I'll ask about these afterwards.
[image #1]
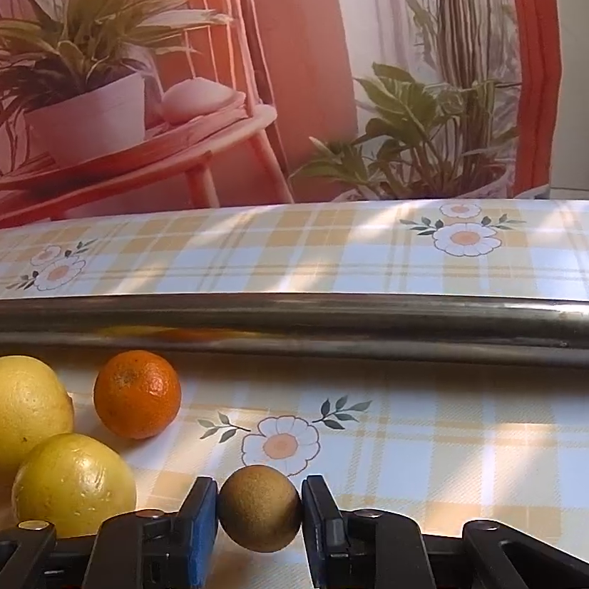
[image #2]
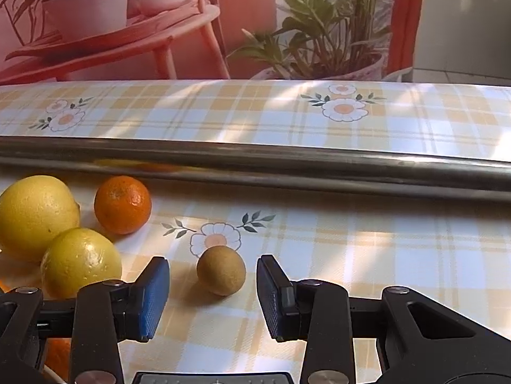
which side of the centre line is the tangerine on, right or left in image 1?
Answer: left
